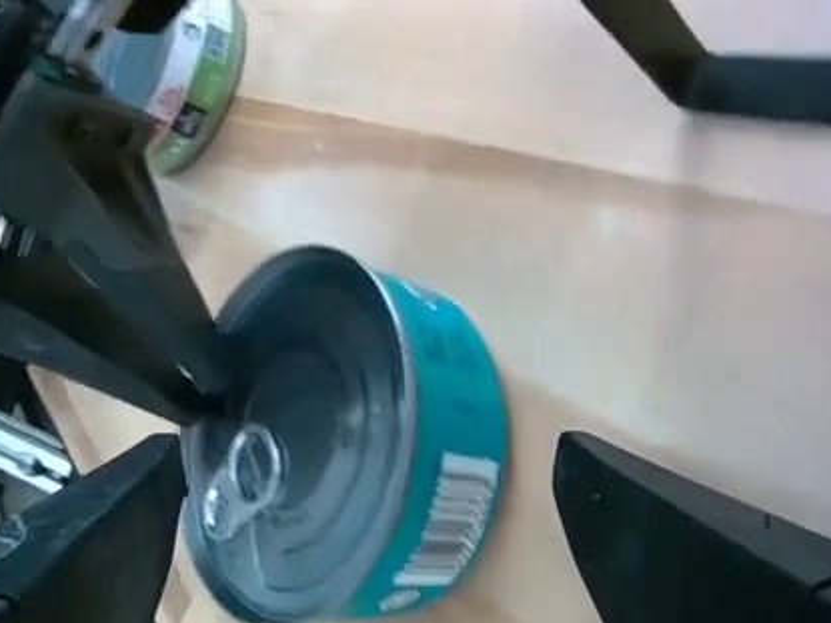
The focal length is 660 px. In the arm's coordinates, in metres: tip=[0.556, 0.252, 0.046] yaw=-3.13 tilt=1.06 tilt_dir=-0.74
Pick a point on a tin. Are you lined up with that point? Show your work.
Tin: pixel (349, 459)
Spot straight below the gripper: (447, 474)
Error right in the picture ≈ -0.022 m
Error up in the picture ≈ 0.005 m
Picture right, in the arm's axes = (cos(yaw), sin(yaw)) = (cos(-3.13), sin(-3.13)) = (-1.000, -0.012)
Picture up, in the arm's axes = (-sin(yaw), cos(yaw)) = (0.012, -1.000)
Move = error right * picture right + error up * picture up = -0.022 * (-1.000, -0.012) + 0.005 * (0.012, -1.000) = (0.022, -0.005) m
Goal = tip + move = (0.556, 0.252) + (0.022, -0.005) = (0.578, 0.247) m
Distance to move = sqrt(0.022^2 + (-0.005)^2) = 0.023 m
Lined up (within 0.02 m)? 0.023 >= 0.02, so no
